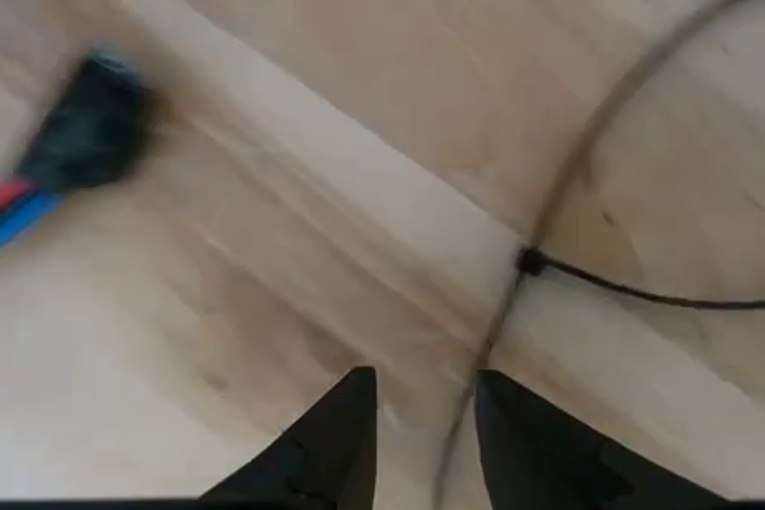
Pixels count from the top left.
sideways + vertical offset from gripper axis to the looped ziptie at pixel (x=582, y=263)
In cm, please.
3.0 right, then 2.5 up
How far in the gripper's pointing direction does the looped ziptie at pixel (x=582, y=263) lie beyond the fingertips in cm? Digits only.
0.9
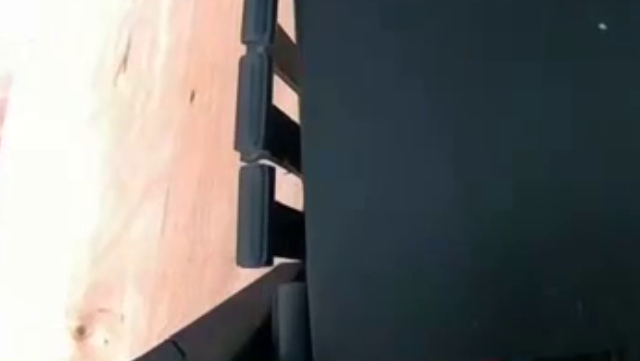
sideways + vertical offset from gripper axis to the flat black cover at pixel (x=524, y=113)
In cm, please.
0.5 right, then 3.9 up
